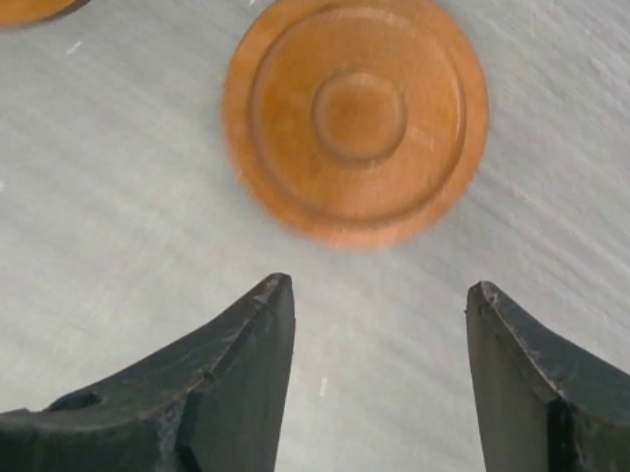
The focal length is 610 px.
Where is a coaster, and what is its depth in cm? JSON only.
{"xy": [355, 112], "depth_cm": 25.1}
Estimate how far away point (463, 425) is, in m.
0.29
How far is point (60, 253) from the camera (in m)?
0.24
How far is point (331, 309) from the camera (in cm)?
27.0
